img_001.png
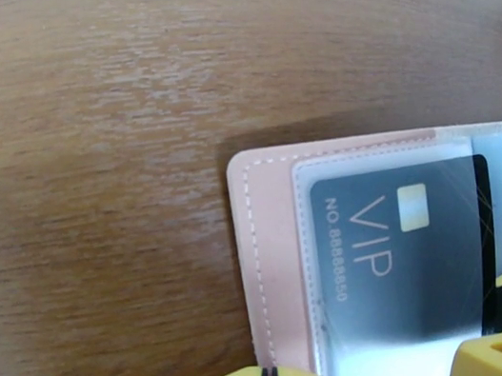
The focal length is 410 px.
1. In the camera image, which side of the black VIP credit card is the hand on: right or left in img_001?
left
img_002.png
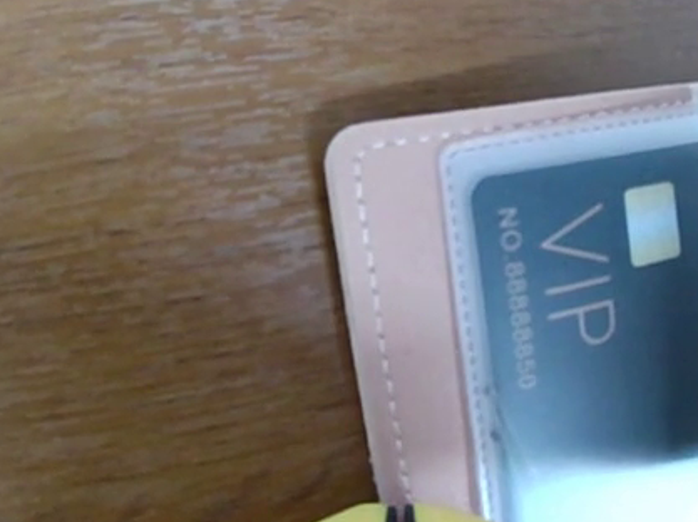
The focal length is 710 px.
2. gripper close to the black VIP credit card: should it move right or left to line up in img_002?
right
